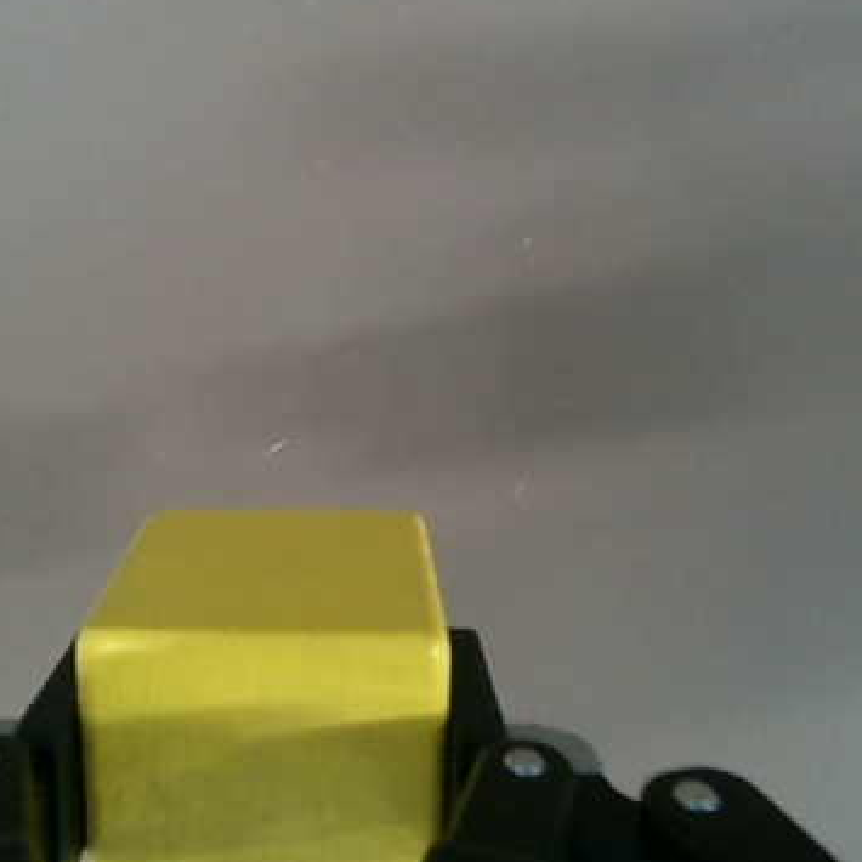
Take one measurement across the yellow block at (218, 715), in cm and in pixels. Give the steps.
Physical span ~ 4.9 cm
Edges: (83, 715), (445, 715)
Span in pixels = 445 - 83 = 362 px
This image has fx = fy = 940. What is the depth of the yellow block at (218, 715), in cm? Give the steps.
Distance = focal length * physical span / span in pixels = 940 * 4.9 / 362 = 12.7 cm
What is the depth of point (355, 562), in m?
0.148
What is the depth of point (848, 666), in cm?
38.5
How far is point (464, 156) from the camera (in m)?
0.303
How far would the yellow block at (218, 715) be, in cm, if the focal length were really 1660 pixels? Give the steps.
Distance = focal length * physical span / span in pixels = 1660 * 4.9 / 362 = 22.5 cm
